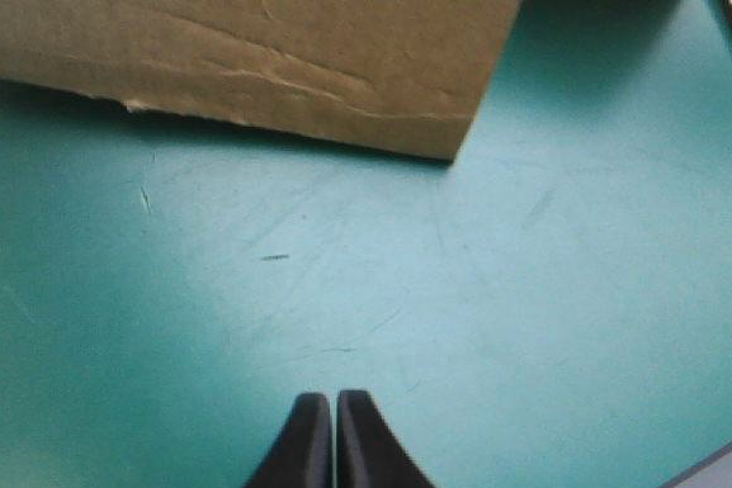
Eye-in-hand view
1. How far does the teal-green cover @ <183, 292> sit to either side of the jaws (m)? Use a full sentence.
To line the gripper up with the teal-green cover @ <183, 292>, it needs to move 0.05 m left.
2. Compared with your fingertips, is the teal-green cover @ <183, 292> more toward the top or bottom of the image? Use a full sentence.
The teal-green cover @ <183, 292> is closer to the top edge than the fingertips.
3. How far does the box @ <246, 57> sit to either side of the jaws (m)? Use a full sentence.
To line the gripper up with the box @ <246, 57>, it needs to move 0.03 m left.
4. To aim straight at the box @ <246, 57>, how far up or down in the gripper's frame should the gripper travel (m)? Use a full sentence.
The TCP, moving up or down in the tool frame to center on the box @ <246, 57>, needs to go 0.07 m up.
